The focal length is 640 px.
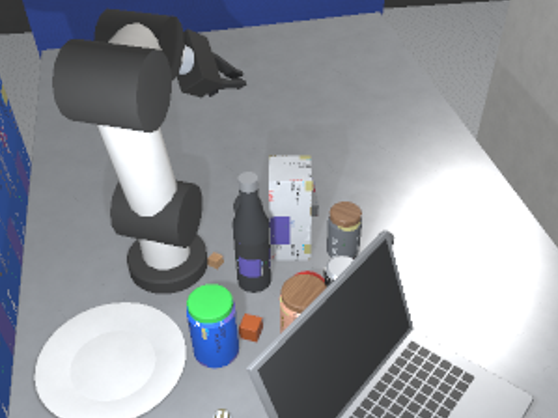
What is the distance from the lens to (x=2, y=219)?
1584 mm

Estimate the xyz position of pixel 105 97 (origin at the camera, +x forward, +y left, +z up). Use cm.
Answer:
(81.0, 21.8, 13.9)

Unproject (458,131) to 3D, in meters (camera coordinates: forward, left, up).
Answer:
(1.458, -0.408, 0.175)

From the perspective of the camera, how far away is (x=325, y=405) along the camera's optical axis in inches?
34.44

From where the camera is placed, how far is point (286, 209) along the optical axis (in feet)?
3.536

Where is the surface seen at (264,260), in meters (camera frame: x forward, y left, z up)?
(1.060, 0.025, -0.086)

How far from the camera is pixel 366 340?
930mm

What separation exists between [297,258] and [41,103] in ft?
2.685

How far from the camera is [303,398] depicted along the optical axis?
838 millimetres

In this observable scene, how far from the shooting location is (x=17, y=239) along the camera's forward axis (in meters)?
1.689

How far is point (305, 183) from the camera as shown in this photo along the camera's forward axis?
1.041m

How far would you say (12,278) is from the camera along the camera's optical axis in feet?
5.149

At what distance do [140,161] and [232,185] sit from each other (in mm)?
420

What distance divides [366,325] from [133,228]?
0.403 metres

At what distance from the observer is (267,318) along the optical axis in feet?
3.477
